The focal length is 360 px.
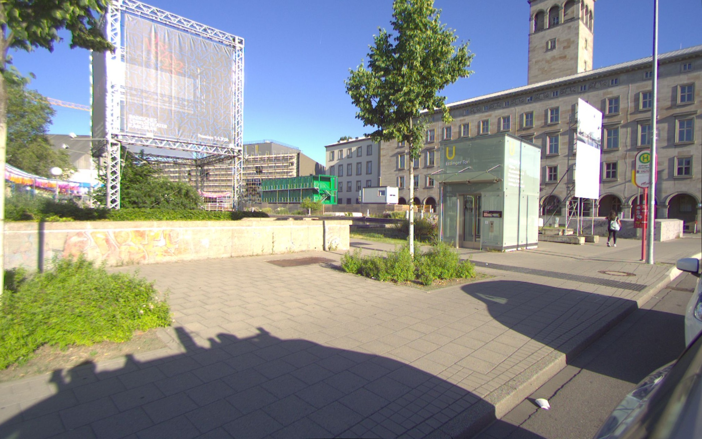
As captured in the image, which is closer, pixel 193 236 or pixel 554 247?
pixel 193 236

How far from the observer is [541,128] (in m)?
54.3

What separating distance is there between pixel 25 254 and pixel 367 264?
652 centimetres

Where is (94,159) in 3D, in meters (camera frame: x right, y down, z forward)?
(-11.92, -2.55, 17.16)

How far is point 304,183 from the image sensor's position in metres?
78.7

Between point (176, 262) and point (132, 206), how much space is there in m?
8.81

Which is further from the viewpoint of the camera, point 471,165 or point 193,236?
point 471,165

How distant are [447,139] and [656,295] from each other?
924cm

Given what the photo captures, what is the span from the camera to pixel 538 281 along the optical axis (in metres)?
7.53

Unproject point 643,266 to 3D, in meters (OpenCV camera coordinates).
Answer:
(8.06, 1.32, 9.85)

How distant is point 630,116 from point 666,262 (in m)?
46.6

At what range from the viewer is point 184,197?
1564 cm

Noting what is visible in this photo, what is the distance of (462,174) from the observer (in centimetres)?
1409

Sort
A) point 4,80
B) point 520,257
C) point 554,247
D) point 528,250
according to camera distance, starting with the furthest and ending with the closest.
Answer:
point 554,247, point 528,250, point 520,257, point 4,80

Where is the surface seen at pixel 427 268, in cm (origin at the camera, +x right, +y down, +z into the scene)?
(168, 106, 750)

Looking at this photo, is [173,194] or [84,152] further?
[84,152]

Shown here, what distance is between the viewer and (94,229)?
24.6 feet

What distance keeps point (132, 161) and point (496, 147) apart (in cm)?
1510

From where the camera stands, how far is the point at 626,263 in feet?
34.3

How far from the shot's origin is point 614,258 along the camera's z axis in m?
11.7

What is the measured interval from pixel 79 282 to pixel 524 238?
14471 mm

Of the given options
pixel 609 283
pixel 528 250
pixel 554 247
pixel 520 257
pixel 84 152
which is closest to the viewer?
pixel 609 283

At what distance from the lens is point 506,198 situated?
13152 mm
